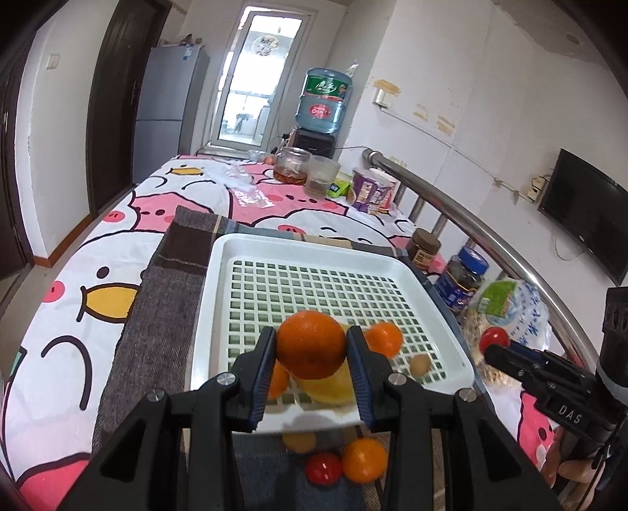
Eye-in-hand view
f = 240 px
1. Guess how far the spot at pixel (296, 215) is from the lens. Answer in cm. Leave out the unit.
52.9
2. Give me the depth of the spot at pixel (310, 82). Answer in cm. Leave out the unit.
100.9
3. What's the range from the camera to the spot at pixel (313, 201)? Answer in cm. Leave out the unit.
62.8
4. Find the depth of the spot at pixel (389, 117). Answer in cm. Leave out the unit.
104.2
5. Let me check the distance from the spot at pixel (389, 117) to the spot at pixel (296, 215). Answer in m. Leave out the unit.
0.970
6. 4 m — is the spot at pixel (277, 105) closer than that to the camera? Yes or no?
yes
